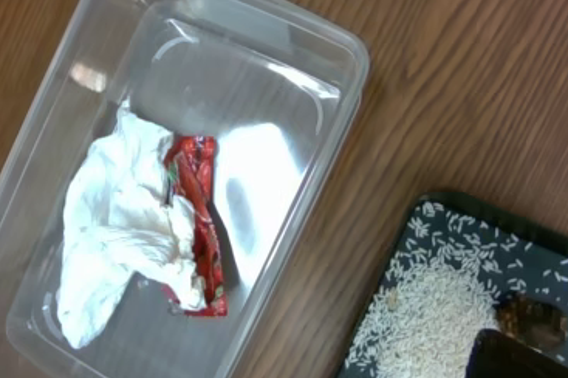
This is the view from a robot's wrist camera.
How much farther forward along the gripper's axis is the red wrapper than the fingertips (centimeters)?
About 28.5 cm along the axis.
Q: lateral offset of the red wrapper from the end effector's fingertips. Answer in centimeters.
2.9 cm to the left, roughly.
